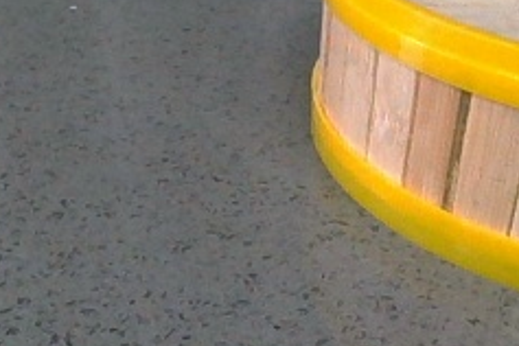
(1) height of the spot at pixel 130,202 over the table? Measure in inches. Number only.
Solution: 0.0
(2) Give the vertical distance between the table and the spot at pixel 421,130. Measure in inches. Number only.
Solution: 1.4
